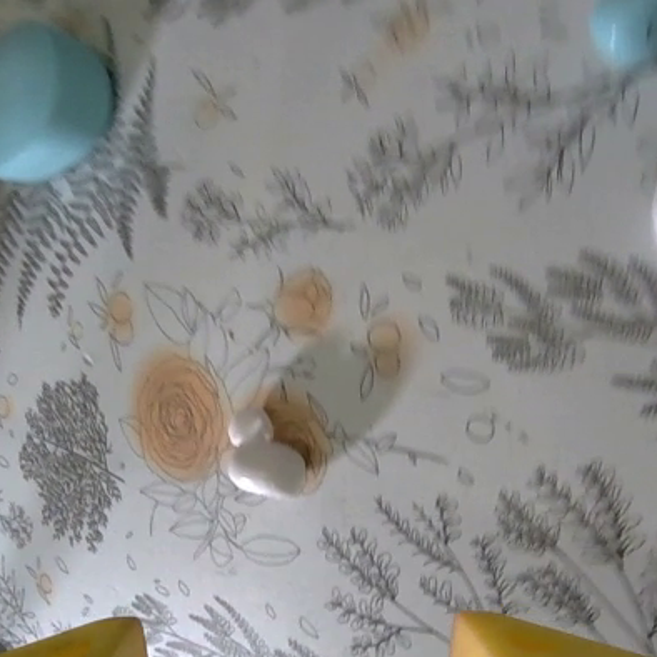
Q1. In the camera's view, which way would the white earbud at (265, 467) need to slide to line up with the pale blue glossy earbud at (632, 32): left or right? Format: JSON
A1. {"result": "right"}

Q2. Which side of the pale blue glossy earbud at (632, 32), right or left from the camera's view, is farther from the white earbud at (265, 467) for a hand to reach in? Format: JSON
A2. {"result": "right"}

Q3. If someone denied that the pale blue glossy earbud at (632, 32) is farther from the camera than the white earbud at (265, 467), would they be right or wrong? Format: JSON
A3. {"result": "right"}

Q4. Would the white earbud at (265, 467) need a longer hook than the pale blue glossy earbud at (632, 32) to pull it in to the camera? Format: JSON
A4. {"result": "yes"}

